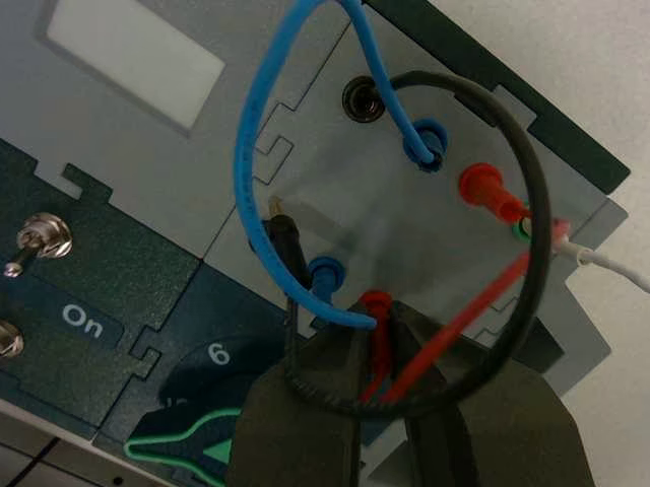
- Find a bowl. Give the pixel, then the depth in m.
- Can't see any bowl
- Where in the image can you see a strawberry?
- Not in frame
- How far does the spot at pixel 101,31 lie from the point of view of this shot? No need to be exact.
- 0.13 metres
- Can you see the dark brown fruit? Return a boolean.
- False
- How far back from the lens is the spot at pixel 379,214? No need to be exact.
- 0.14 metres
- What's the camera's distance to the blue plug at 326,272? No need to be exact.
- 0.15 metres
